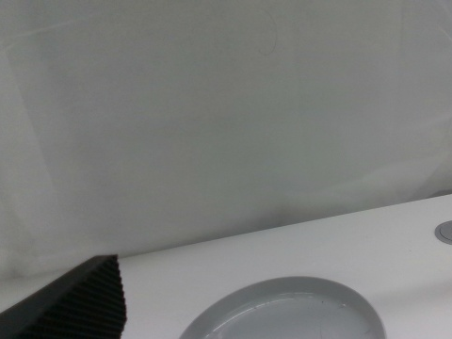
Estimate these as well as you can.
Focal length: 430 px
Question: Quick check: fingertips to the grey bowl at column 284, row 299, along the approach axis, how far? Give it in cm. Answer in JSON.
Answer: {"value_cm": 26.6}

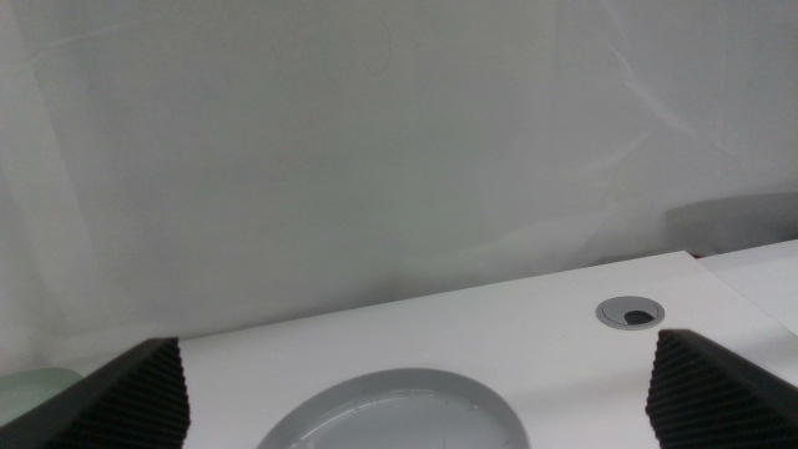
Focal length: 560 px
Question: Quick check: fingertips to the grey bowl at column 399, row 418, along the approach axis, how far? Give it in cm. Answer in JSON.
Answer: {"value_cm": 24.2}

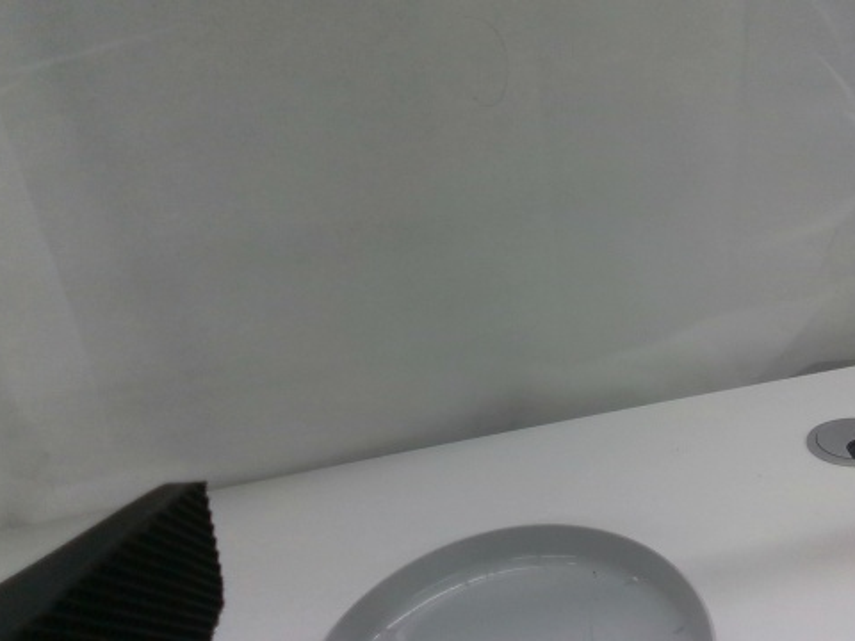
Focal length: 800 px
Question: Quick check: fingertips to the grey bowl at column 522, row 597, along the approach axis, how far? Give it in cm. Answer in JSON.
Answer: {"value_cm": 24.2}

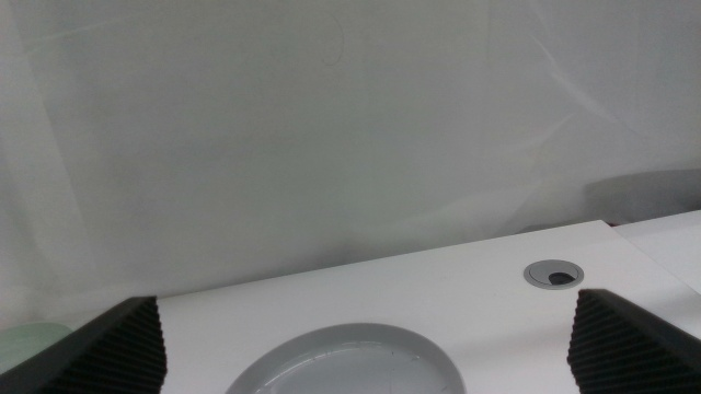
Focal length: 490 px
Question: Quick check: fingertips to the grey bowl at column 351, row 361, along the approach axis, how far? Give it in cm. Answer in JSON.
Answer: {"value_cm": 25.0}

